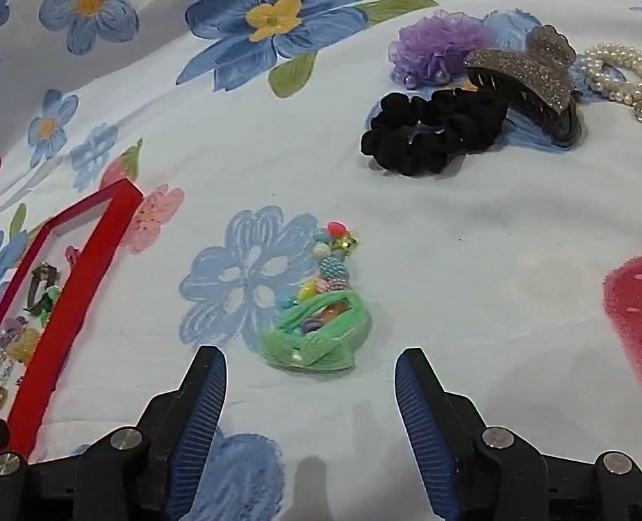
Prompt: How long would a straight line from point x=601, y=449 to point x=564, y=55 be in millimeters?
Response: Roughly 204 mm.

Prompt: Measure the straight-line distance from point x=320, y=92 to point x=215, y=39. Use millimeters.
Response: Roughly 261 mm.

Prompt: Looking at this photo, what's the depth of point x=320, y=92 in millimeters?
Response: Roughly 345 mm.

Prompt: Estimate the camera's range to point x=42, y=219. Use millimeters.
Response: Roughly 530 mm.

Prompt: Point x=42, y=219 and point x=344, y=119: distance in millimeters?
Response: Roughly 484 mm.

